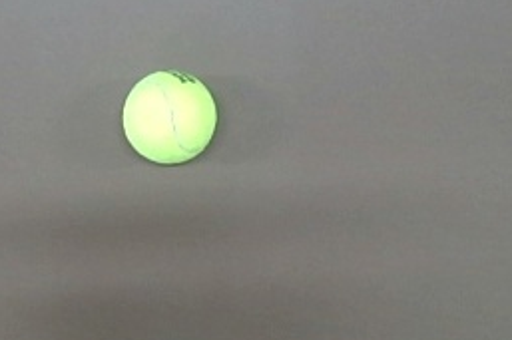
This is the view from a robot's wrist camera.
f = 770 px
(1) I need the width of the yellow-green tennis ball. Answer in cm. Just the number.
Solution: 6.3
